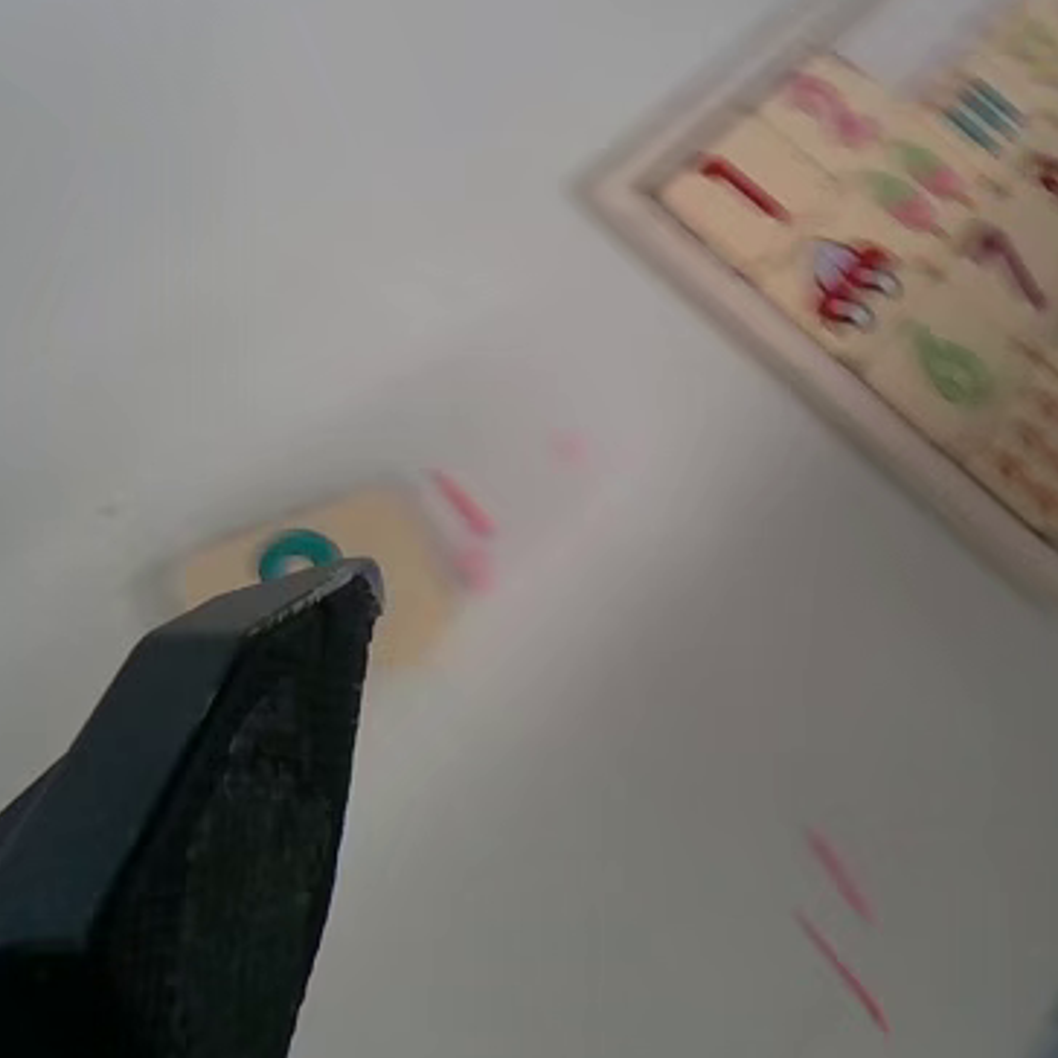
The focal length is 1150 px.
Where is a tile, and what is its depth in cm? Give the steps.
Position in the image: (751, 190)
Endpoints: (706, 149), (792, 235)
Size in the image = √((792 − 706)² + (235 − 149)²) = 122 px
Real size ≈ 2.6 cm
Distance from the camera = focal length × real size ÷ size in the image = 1150 × 2.6 ÷ 122 = 24.5 cm
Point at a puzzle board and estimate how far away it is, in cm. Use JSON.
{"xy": [972, 196], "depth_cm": 26.3}
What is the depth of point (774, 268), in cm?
23.5
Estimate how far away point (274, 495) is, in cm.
18.3
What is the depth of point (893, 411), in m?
0.23
